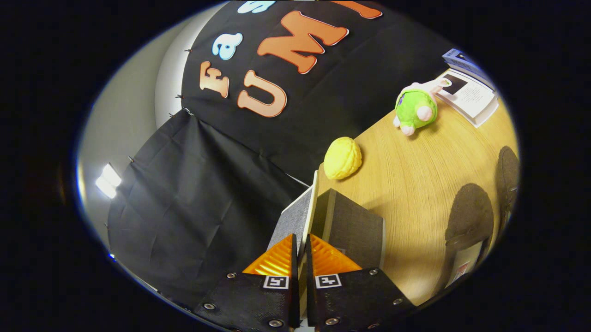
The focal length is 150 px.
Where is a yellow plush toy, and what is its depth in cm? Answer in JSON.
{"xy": [343, 153], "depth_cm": 47.2}
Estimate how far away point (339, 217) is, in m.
0.20
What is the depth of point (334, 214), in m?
0.20
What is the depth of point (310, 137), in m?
0.86
